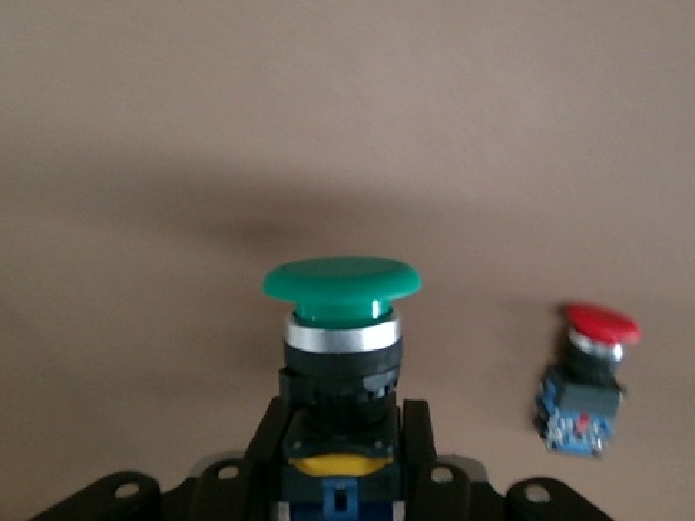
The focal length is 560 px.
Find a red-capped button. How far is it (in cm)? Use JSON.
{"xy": [589, 375], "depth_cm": 29.9}
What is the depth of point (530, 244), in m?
0.31
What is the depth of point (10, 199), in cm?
28.6
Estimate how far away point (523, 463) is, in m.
0.33
